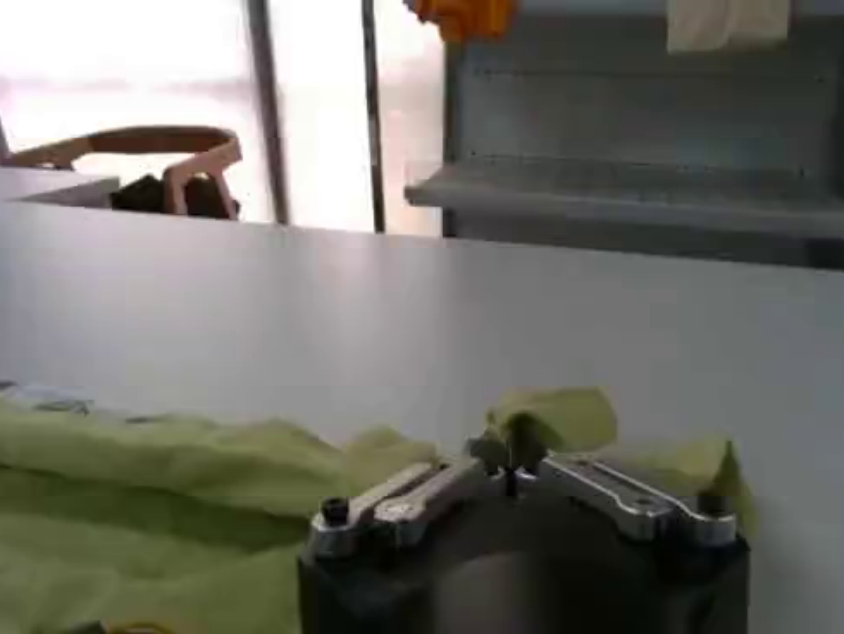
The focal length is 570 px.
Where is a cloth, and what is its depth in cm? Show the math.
Location: (727, 31)
Opposite edges: (669, 26), (788, 26)
Size in pixels = 788 − 669 = 119 px
Physical size ≈ 18.9 cm
Depth = focal length × physical size / size in pixels = 570 × 18.9 / 119 = 90.5 cm
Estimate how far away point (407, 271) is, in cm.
53.7
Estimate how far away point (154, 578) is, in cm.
21.7
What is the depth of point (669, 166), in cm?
139.5
